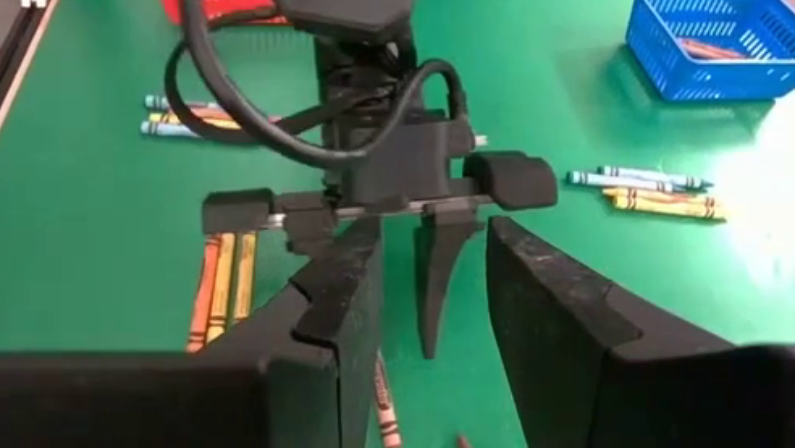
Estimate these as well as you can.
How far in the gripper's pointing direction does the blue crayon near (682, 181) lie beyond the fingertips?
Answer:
27.1 centimeters.
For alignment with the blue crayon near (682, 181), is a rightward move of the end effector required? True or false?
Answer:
True.
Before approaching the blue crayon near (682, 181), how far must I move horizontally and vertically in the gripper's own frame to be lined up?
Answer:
Right: 21.0 centimeters; down: 10.5 centimeters.
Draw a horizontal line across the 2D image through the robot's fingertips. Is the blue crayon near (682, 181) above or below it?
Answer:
Above.
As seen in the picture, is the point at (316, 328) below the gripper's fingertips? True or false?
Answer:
True.
